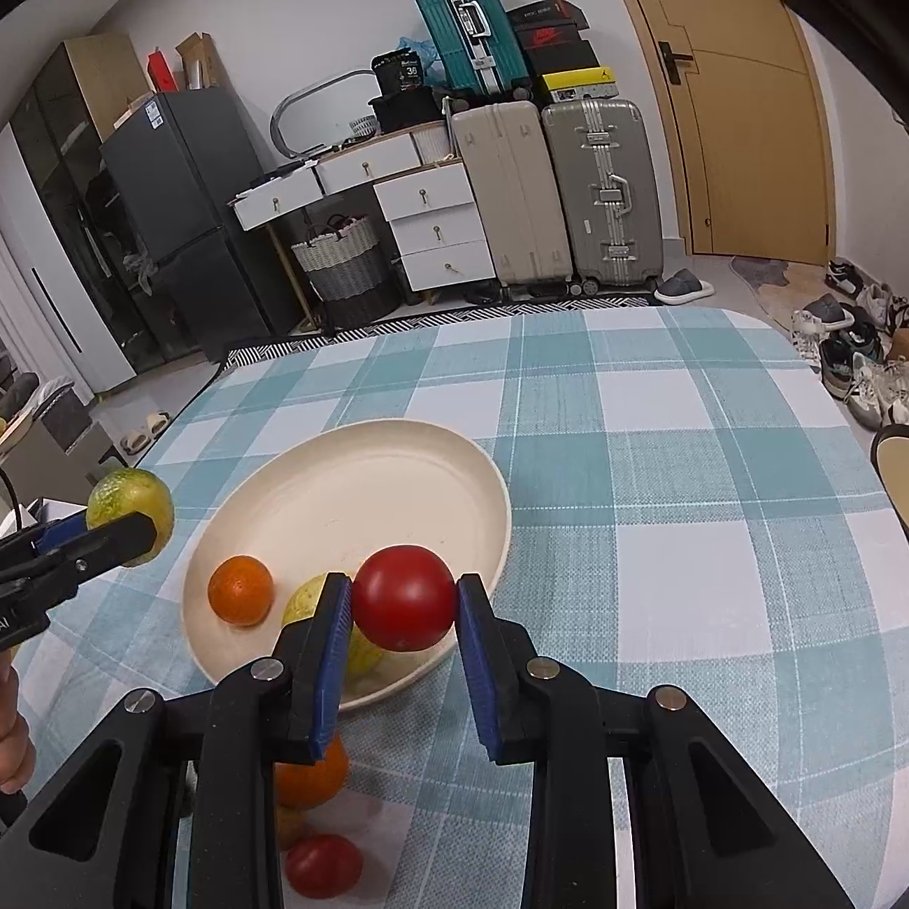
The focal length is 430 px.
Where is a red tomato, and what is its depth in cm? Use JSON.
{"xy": [403, 591], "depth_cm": 10.7}
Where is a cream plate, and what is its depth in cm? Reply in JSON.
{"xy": [356, 490], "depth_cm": 27.9}
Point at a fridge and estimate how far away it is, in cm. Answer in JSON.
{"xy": [181, 156], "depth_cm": 127.2}
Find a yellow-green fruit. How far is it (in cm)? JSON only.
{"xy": [127, 490], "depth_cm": 16.6}
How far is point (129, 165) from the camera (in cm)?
130.3
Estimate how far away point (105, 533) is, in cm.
15.1
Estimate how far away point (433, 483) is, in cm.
25.8
